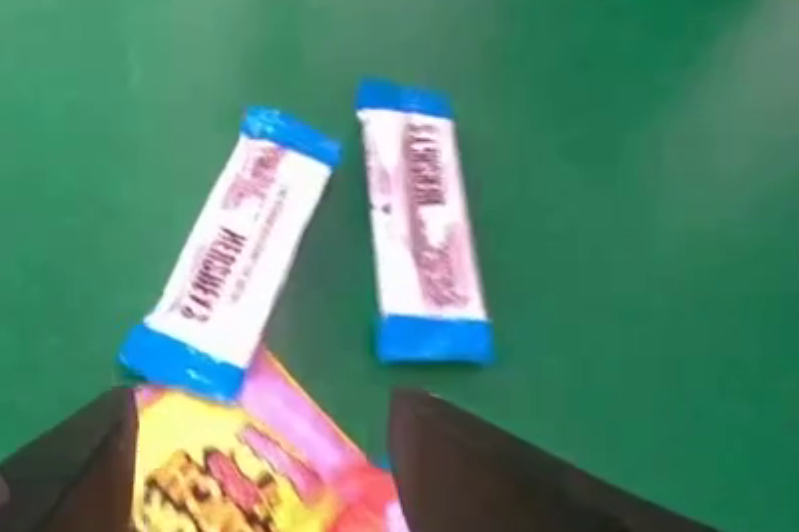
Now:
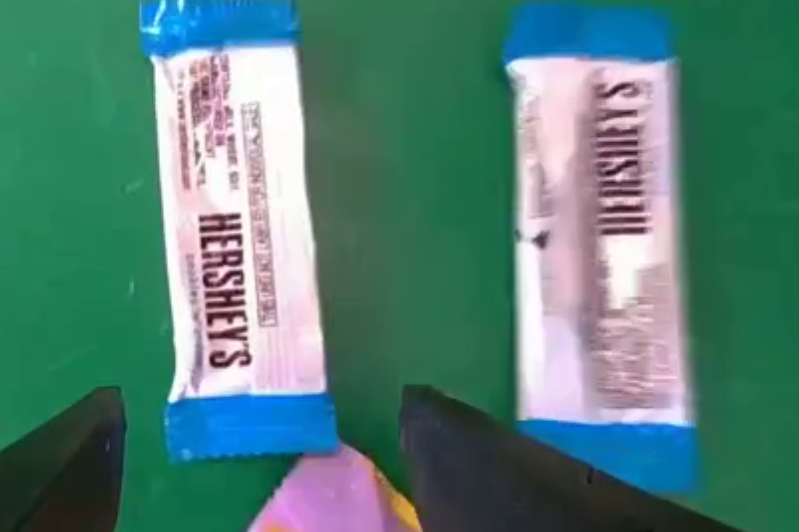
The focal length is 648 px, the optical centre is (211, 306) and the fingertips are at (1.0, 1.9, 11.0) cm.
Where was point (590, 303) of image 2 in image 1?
[417, 243]
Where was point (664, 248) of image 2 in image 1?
[456, 216]
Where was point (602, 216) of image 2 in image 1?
[418, 194]
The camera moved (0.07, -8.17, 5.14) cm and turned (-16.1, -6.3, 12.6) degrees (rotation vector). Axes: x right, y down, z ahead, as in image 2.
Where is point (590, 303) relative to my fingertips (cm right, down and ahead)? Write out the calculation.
Same point in image 1: (417, 243)
Lens distortion: small
Corrected for the turn = (417, 243) rotated by (16.1, 6.3, -12.6) degrees = (477, -17)
Shift in y = -17 − 303 = -320 px
Pixels from centre = -17 − 306 = -323 px
Depth = (focal length × move down − pixels from centre × move ahead) ÷ shift = (648 × (-8.17) − (-323) × 5.14) ÷ (-320) = (-5294.16 − (-1660.22)) ÷ (-320) = -3633.94 ÷ (-320) = 11.4 cm
Right of the camera = (x − centre x) × depth ÷ focal length = (590 − 211) × 11.4 ÷ 648 = 6.7 cm
Down from the camera = (y − centre y) × depth ÷ focal length = (303 − 306) × 11.4 ÷ 648 = -0.1 cm
Offset = (right, down, depth) − fingertips = (6.7, -0.1, 11.4) − (1.0, 1.9, 11.0) = (5.7, -2.0, 0.4) cm
Is that point where the fingertips would close? no
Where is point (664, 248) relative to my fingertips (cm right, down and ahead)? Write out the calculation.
Same point in image 1: (456, 216)
Lens distortion: small
Corrected for the turn = (456, 216) rotated by (16.1, 6.3, -12.6) degrees = (519, -62)
Shift in y = -62 − 248 = -310 px
Pixels from centre = -62 − 306 = -368 px
Depth = (focal length × move down − pixels from centre × move ahead) ÷ shift = (648 × (-8.17) − (-368) × 5.14) ÷ (-310) = (-5294.16 − (-1891.52)) ÷ (-310) = -3402.64 ÷ (-310) = 11.0 cm
Right of the camera = (x − centre x) × depth ÷ focal length = (664 − 211) × 11.0 ÷ 648 = 7.7 cm
Down from the camera = (y − centre y) × depth ÷ focal length = (248 − 306) × 11.0 ÷ 648 = -1.0 cm
Offset = (right, down, depth) − fingertips = (7.7, -1.0, 11.0) − (1.0, 1.9, 11.0) = (6.7, -2.9, 0.0) cm
Is that point where the fingertips would close? no
